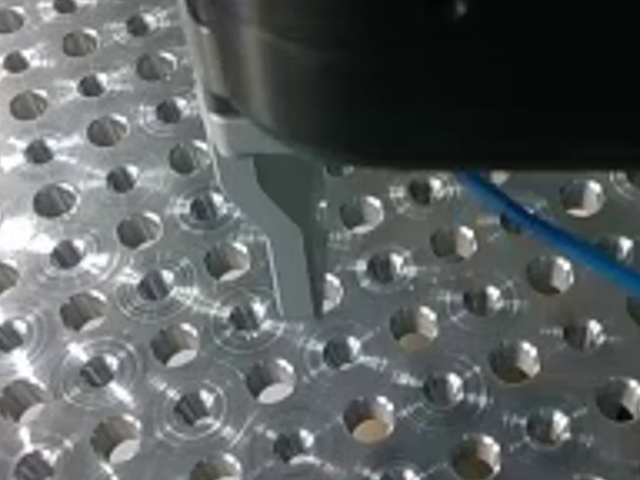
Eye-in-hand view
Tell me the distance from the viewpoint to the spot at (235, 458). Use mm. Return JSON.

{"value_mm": 180}

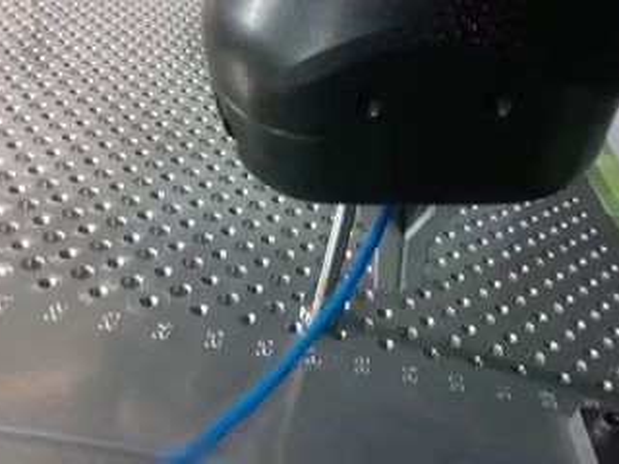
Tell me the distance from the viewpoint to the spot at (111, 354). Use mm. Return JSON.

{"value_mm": 218}

